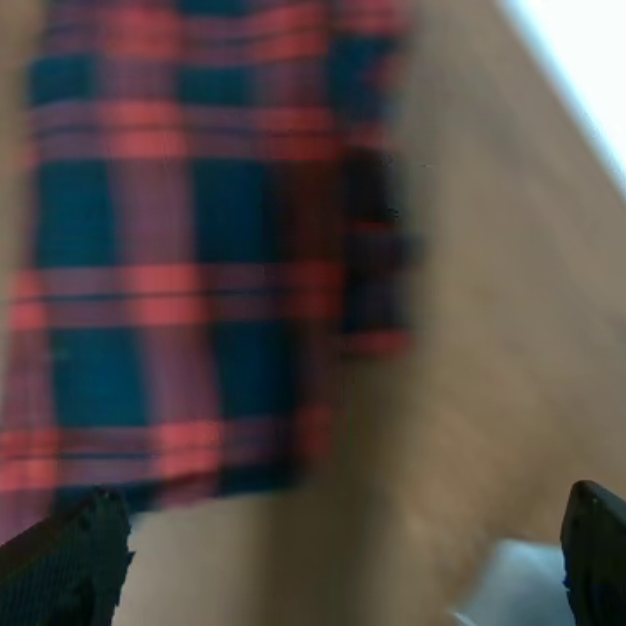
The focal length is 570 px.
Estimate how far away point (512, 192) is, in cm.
43.2
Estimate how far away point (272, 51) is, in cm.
29.9
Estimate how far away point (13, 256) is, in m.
0.29
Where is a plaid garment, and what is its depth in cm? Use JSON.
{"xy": [211, 272], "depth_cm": 28.1}
